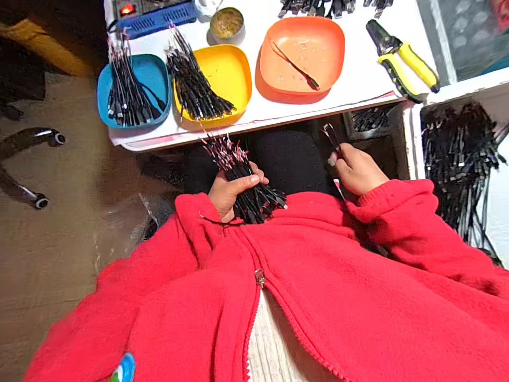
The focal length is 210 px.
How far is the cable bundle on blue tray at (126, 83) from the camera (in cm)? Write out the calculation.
Edge pixels: (108, 36), (155, 119)
Actual size ≈ 18.2 cm
Size in pixels = √((155 − 108)² + (119 − 36)²) = 95 px
Distance from the camera = focal length × actual size / size in pixels = 210 × 18.2 / 95 = 40.2 cm
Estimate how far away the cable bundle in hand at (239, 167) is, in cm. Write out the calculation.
Edge pixels: (201, 139), (270, 216)
Actual size ≈ 18.1 cm
Size in pixels = √((270 − 201)² + (216 − 139)²) = 103 px
Distance from the camera = focal length × actual size / size in pixels = 210 × 18.1 / 103 = 36.9 cm
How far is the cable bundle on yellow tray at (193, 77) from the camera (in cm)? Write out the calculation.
Edge pixels: (169, 21), (235, 110)
Actual size ≈ 20.3 cm
Size in pixels = √((235 − 169)² + (110 − 21)²) = 111 px
Distance from the camera = focal length × actual size / size in pixels = 210 × 20.3 / 111 = 38.4 cm
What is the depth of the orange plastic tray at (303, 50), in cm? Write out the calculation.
Edge pixels: (256, 61), (344, 61)
Actual size ≈ 15.8 cm
Size in pixels = 344 − 256 = 88 px
Distance from the camera = focal length × actual size / size in pixels = 210 × 15.8 / 88 = 37.7 cm
